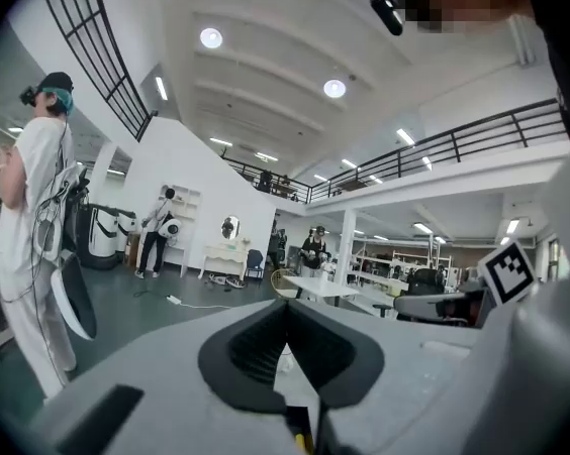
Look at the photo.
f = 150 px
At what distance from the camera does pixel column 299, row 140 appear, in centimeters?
Roughly 648.1cm from the viewpoint.
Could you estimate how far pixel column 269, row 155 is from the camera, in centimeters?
Roughly 776.4cm from the viewpoint.
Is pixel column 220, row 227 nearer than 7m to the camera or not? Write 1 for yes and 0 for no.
1
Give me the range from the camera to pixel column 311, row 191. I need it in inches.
Estimated at 251.8in.
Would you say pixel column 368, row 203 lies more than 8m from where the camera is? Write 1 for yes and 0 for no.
0
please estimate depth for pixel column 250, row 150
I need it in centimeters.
Looks like 739.1cm.
